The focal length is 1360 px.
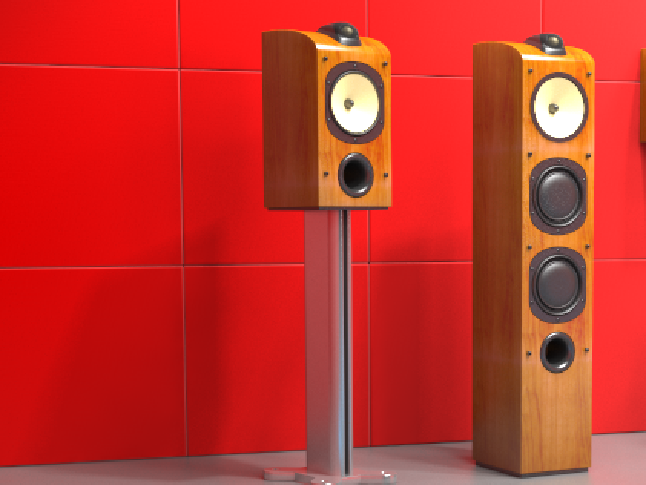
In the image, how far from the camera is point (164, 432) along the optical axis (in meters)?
3.53

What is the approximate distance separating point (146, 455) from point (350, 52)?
1189 mm

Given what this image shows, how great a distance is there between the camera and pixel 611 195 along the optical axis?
3.84 m

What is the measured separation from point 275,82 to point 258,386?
2.82ft

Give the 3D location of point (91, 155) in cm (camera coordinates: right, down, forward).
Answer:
(-58, -21, 348)

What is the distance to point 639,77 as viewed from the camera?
386cm

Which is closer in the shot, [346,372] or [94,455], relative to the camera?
[346,372]

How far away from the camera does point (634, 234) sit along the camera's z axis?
12.7ft

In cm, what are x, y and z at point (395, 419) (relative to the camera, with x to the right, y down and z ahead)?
(20, 48, 369)

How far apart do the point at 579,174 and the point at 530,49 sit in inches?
12.3

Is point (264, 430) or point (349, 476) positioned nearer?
point (349, 476)

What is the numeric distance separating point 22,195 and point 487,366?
4.03 ft

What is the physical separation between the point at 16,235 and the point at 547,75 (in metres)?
1.36

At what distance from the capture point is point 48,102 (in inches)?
136

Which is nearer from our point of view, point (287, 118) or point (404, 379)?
point (287, 118)

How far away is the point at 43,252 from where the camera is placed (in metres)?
3.46

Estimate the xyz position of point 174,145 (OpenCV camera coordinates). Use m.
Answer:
(-0.38, -0.25, 3.54)

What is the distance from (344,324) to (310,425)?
26 centimetres

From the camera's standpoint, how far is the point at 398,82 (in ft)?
12.1

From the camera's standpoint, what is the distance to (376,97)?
312 centimetres

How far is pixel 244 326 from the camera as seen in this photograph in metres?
3.59
